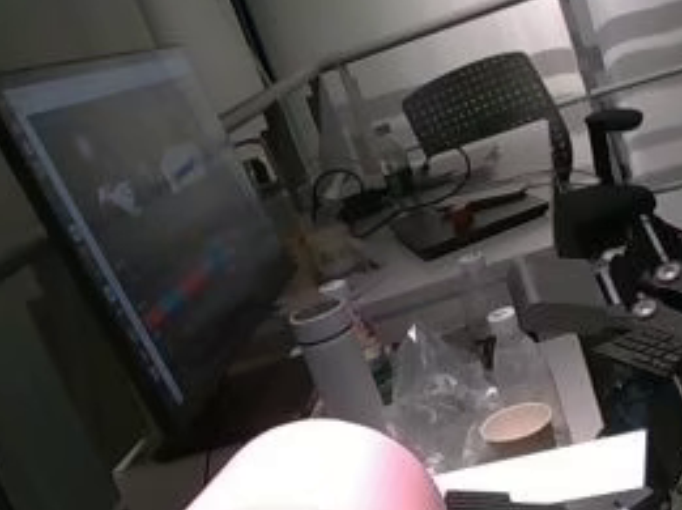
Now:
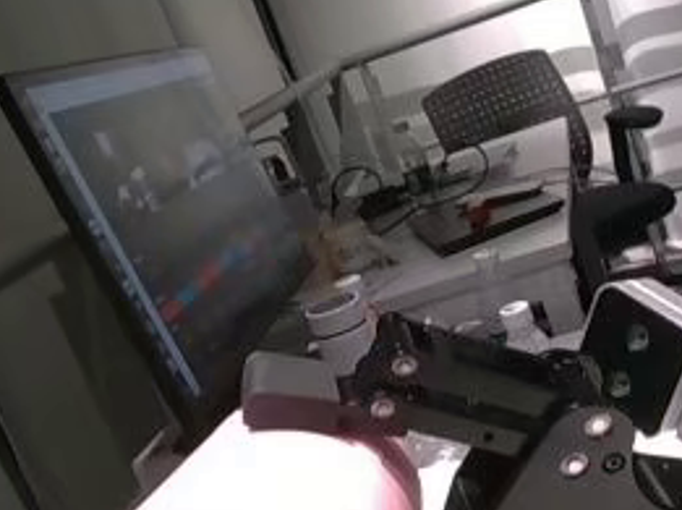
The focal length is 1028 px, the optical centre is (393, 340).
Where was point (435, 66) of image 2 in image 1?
[414, 68]
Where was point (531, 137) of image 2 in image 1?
[512, 139]
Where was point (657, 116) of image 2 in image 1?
[637, 118]
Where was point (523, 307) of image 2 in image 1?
[511, 312]
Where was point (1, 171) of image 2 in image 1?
out of view
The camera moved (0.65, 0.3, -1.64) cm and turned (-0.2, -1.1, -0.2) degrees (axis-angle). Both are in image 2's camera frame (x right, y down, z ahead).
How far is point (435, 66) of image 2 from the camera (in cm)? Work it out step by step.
Match in image 1: (414, 68)
Lens distortion: small
Without the rotation = (414, 68) rotated by (0.2, 1.1, 0.2) degrees = (435, 64)
Shift in y = 64 - 66 = -2 px, too small to triangulate
Depth by eye: about 332.4 cm
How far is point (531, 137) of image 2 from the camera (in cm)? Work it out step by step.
Match in image 1: (512, 139)
Lens distortion: small
Without the rotation = (512, 139) rotated by (0.2, 1.1, 0.2) degrees = (533, 135)
Shift in x = 533 - 531 = 2 px, too small to triangulate
Depth by eye: about 248.6 cm
